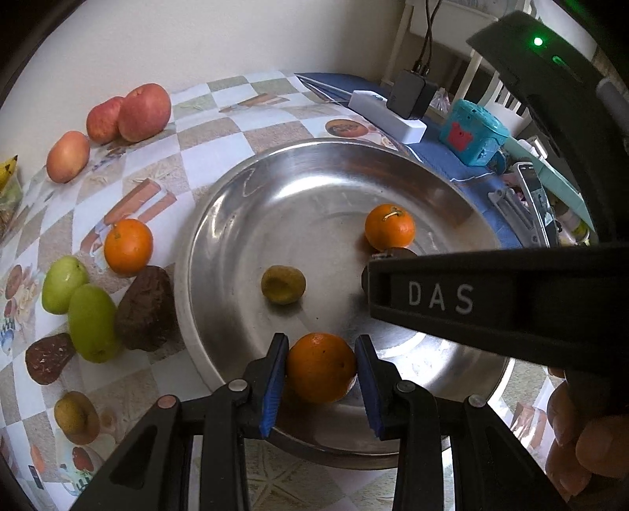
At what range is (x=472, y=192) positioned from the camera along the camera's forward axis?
0.239 meters

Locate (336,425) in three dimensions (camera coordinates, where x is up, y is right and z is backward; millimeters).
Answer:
(-75, 9, -105)

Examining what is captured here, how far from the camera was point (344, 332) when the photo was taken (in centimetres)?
14.4

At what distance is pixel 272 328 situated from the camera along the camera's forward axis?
0.448ft

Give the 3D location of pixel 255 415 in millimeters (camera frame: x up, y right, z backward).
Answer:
(-43, -20, -64)

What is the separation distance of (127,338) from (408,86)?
1.176ft

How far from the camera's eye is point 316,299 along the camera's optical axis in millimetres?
151

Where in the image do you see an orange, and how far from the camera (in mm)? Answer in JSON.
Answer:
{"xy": [320, 367], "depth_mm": 99}

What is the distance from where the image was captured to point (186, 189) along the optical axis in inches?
6.76

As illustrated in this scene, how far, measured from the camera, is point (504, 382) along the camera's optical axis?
0.108m

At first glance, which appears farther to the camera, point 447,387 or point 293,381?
point 447,387

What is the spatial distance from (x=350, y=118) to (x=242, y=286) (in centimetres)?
24.1

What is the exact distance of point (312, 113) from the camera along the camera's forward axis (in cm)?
24.6

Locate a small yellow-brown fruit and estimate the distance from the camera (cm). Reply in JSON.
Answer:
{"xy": [283, 283], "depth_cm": 12.9}

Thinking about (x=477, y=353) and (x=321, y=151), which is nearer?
(x=477, y=353)

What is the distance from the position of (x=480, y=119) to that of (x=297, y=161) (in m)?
0.267

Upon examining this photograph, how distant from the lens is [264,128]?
0.712ft

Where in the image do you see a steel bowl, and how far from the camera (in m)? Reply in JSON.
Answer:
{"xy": [244, 188], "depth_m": 0.156}

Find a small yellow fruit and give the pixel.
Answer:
(77, 416)

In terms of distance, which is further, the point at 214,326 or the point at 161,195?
the point at 161,195

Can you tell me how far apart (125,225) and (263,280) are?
0.104 meters
